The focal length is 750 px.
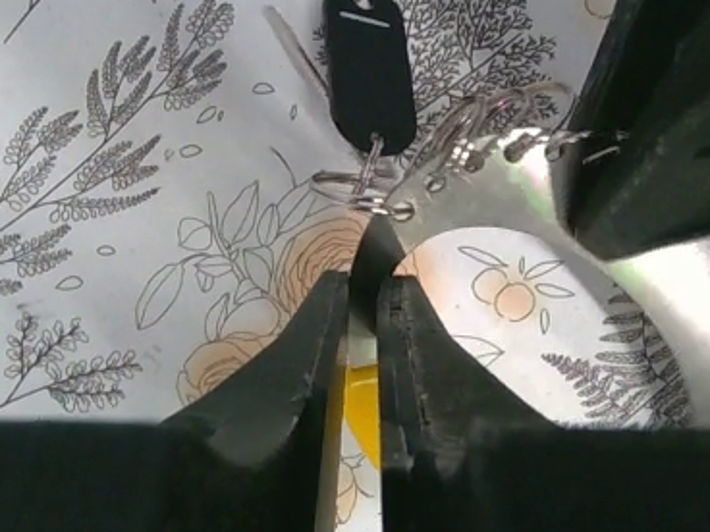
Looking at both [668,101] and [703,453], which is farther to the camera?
[668,101]

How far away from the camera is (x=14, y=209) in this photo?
197 millimetres

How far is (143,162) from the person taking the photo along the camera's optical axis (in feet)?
0.637

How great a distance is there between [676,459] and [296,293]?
0.554ft

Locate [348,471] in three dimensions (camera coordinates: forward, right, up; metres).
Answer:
(0.207, -0.002, -0.055)

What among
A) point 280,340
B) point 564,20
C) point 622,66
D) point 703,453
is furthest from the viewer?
point 564,20

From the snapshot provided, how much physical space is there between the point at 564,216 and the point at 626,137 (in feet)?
0.085

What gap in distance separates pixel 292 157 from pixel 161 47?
0.143 ft

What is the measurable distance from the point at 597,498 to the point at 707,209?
10.8cm

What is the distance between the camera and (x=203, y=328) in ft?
0.660

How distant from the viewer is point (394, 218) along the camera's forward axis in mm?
144

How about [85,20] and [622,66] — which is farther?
[85,20]

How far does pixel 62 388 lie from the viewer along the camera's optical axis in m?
0.205

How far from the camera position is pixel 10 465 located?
0.033 m

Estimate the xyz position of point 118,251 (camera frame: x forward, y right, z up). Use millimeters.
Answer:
(198, -62, 4)

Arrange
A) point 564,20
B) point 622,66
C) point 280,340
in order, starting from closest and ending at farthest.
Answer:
1. point 280,340
2. point 622,66
3. point 564,20

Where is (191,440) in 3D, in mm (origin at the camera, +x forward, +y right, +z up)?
(35, -7, -8)

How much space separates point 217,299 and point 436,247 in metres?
0.059

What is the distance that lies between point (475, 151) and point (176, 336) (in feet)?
0.333

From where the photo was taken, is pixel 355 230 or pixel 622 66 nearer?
pixel 622 66

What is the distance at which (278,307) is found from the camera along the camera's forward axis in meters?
0.200

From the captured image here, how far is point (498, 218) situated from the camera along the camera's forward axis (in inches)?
5.86

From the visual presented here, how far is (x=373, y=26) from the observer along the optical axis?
0.184 m
